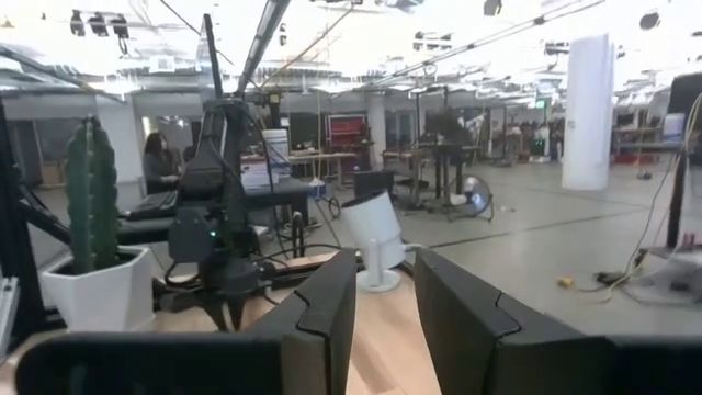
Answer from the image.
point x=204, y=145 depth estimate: 0.60 m
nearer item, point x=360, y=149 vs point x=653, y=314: Point x=653, y=314
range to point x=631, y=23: 4.38 m
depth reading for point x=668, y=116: 2.74 m
